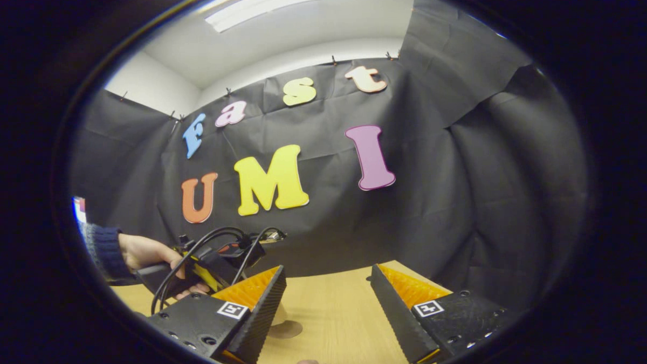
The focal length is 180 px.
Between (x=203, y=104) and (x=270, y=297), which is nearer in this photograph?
(x=270, y=297)

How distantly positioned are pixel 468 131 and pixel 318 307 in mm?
899

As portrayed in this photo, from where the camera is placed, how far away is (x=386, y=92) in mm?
745

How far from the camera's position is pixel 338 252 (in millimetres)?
666

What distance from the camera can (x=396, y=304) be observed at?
0.236 ft

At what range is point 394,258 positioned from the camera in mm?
632

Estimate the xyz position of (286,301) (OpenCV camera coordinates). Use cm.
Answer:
(-12.9, 44.9, 44.1)

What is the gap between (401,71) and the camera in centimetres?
74.8

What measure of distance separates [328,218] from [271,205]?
10.38 inches

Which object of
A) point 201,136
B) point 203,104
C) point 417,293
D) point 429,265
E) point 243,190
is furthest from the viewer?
point 203,104

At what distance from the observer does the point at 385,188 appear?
0.649 meters

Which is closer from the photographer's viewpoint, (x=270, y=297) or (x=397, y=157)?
(x=270, y=297)

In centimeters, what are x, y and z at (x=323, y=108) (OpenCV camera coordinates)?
(-0.1, -45.6, 86.7)

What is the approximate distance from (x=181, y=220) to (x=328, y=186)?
0.967 m

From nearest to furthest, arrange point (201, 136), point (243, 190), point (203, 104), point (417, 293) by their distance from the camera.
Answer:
1. point (417, 293)
2. point (243, 190)
3. point (201, 136)
4. point (203, 104)

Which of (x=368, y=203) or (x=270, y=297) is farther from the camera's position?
(x=368, y=203)

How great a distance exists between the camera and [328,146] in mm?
768

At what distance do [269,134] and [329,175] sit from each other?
0.432 metres

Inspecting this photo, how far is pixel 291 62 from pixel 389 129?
4.216ft

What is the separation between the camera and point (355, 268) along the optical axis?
65.5 centimetres

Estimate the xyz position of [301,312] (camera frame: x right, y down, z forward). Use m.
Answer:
(-0.069, 0.422, 0.360)

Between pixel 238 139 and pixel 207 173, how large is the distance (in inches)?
11.59

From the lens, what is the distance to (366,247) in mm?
653
